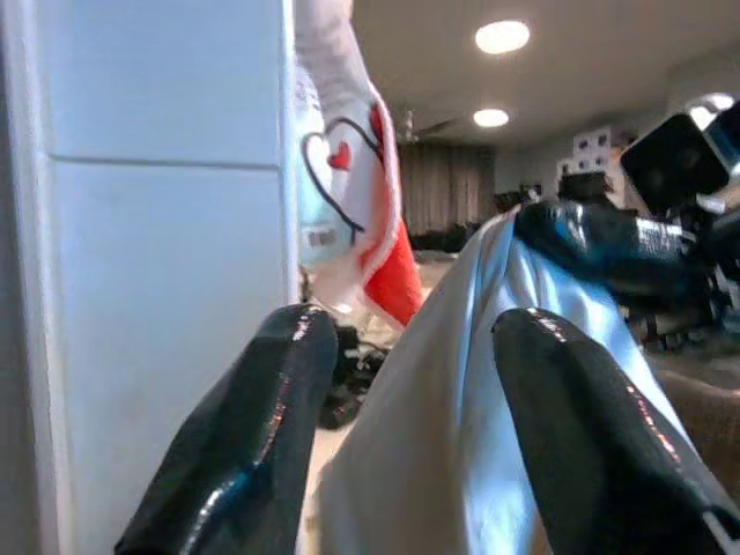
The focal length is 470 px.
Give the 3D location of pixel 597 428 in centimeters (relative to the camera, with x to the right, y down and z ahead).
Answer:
(3.1, 2.1, 6.4)

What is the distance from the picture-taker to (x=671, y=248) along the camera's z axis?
174 mm

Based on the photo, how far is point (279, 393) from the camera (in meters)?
0.067

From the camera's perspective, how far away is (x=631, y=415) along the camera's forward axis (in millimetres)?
63

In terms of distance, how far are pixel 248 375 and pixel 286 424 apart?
0.010 m

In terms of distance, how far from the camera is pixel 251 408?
65 mm

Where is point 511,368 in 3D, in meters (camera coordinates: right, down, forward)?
(0.027, 0.018, 0.092)

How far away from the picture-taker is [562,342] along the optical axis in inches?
3.08

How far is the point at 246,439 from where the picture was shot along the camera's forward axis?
61 mm

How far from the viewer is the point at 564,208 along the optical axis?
6.33 inches

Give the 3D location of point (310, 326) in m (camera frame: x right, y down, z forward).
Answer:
(-0.012, 0.009, 0.089)

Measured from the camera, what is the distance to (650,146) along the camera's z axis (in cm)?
20.5

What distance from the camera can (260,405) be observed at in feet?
0.214

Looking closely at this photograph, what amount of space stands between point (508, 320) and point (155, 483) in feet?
0.228

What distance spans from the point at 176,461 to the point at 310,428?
0.074 feet

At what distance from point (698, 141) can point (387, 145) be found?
11.77 inches
